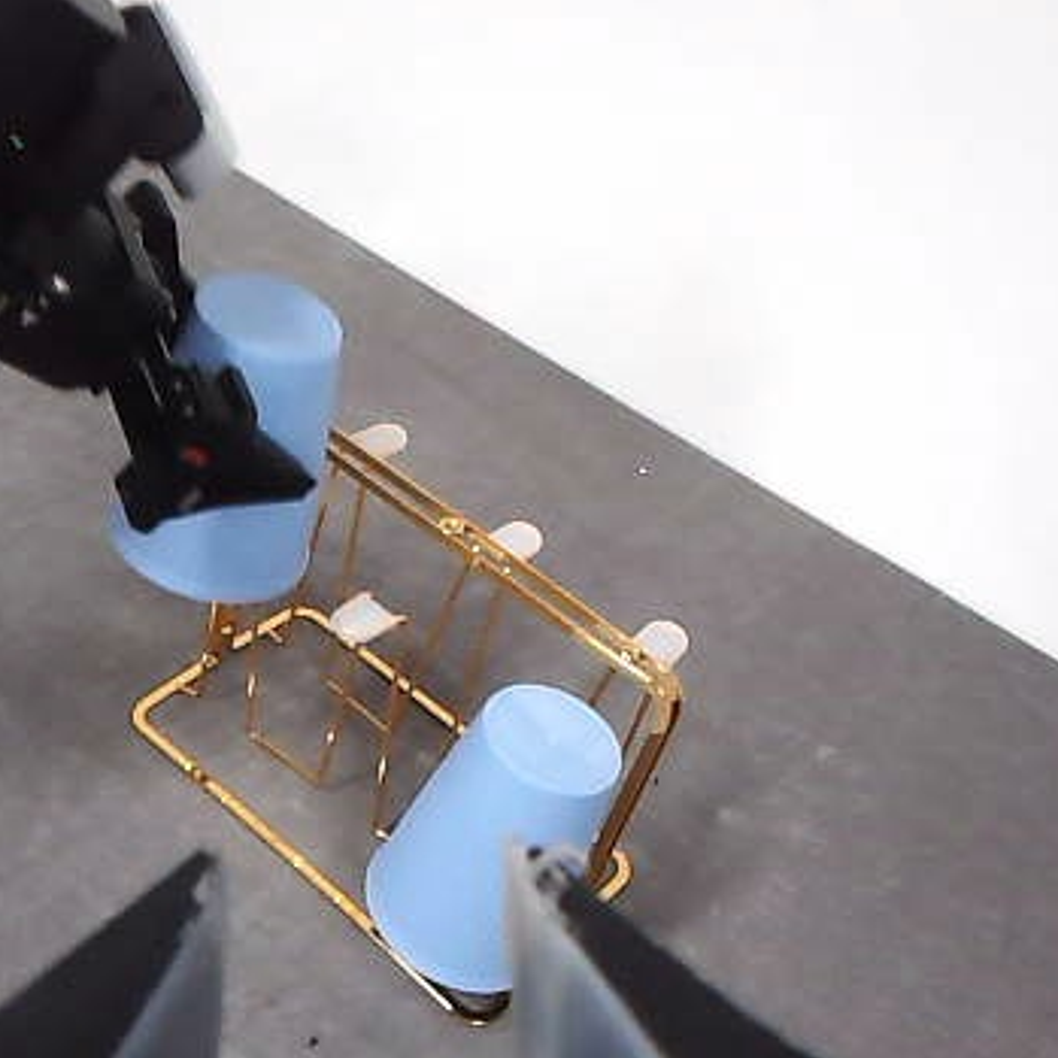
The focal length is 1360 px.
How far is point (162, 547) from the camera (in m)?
0.51
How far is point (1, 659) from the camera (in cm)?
66.6
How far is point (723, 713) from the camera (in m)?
0.74
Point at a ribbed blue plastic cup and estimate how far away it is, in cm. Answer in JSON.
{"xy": [532, 774], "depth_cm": 49.2}
